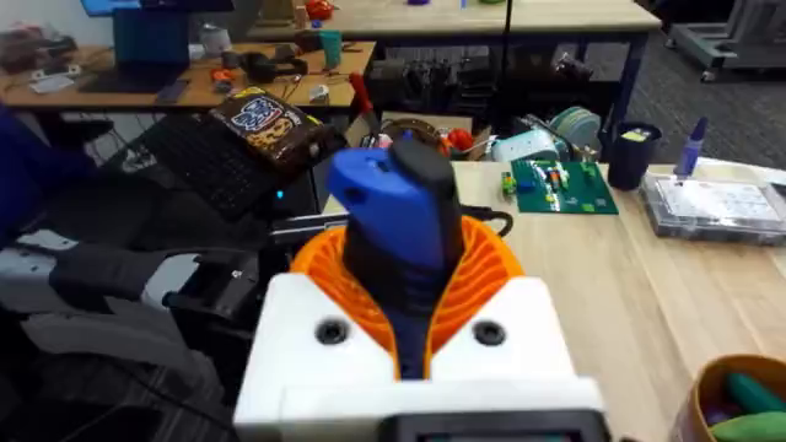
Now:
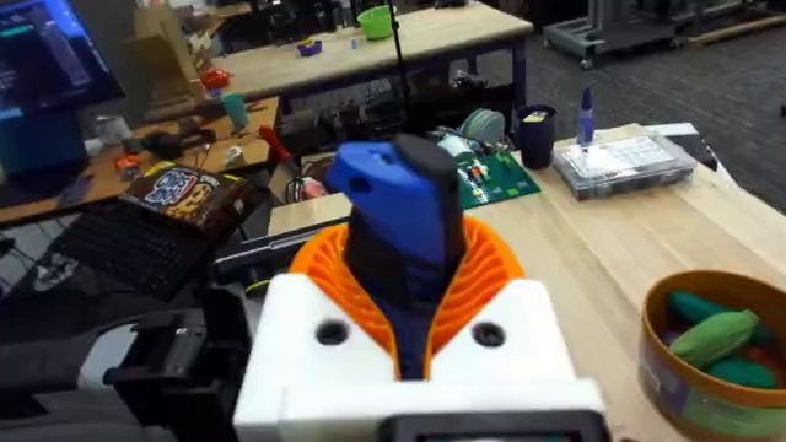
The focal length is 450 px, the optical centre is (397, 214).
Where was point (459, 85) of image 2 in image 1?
[562, 69]
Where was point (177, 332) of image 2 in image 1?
[233, 273]
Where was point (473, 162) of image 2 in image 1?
[555, 164]
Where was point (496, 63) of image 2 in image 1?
[608, 53]
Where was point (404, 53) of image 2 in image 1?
[513, 25]
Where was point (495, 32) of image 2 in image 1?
[617, 21]
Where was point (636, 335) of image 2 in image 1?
[679, 401]
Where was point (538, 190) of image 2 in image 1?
[616, 213]
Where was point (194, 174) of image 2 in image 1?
[280, 108]
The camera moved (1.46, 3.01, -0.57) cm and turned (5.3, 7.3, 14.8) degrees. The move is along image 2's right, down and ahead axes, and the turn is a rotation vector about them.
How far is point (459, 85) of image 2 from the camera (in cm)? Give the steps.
Match in image 1: (562, 69)
Lens distortion: small
Without the rotation = (562, 69) rotated by (-5.3, -7.3, -14.8) degrees = (462, 89)
Parallax in y = 89 - 85 = 4 px, too small to triangulate
Depth ~ 289.8 cm
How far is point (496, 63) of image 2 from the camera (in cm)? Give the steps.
Match in image 1: (608, 53)
Lens distortion: small
Without the rotation = (608, 53) rotated by (-5.3, -7.3, -14.8) degrees = (498, 67)
Parallax in y = 67 - 63 = 4 px, too small to triangulate
Depth ~ 416.6 cm
